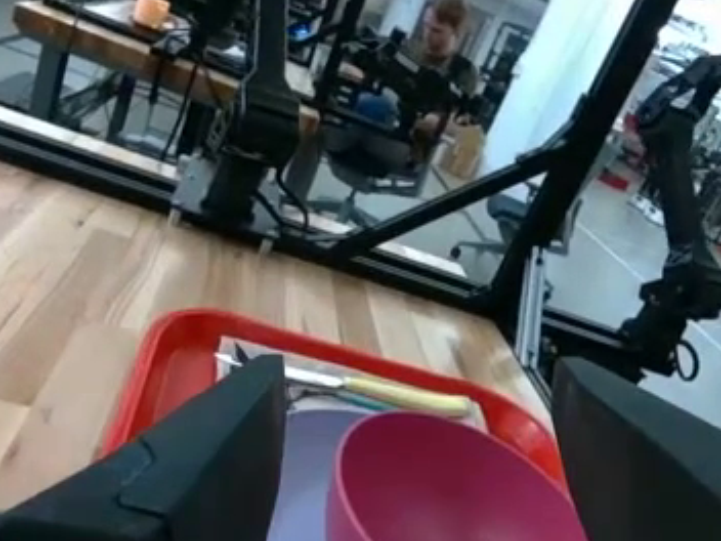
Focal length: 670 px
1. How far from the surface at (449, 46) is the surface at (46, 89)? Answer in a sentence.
Measured point to point, the surface at (46, 89) and the surface at (449, 46) are 1.23 m apart.
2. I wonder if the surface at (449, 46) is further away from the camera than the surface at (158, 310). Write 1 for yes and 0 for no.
1
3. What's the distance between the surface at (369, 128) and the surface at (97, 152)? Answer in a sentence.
In the real scene, the surface at (369, 128) and the surface at (97, 152) are separated by 1.49 m, point to point.
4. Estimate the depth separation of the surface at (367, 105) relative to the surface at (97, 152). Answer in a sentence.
Along the optical axis, the surface at (367, 105) is offset behind the surface at (97, 152) by 1.42 m.
